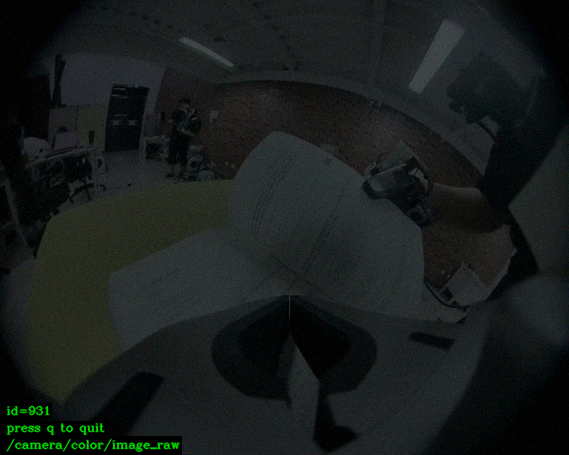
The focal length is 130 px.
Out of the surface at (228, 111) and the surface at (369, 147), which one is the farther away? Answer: The surface at (228, 111).
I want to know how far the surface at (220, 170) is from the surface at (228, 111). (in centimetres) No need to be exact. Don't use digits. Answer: One hundred fifty-two centimetres.
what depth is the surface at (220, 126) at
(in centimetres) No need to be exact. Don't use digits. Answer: Two hundred seventy-four centimetres.
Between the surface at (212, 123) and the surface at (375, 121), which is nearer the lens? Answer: The surface at (375, 121).
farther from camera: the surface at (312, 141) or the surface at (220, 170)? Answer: The surface at (220, 170).
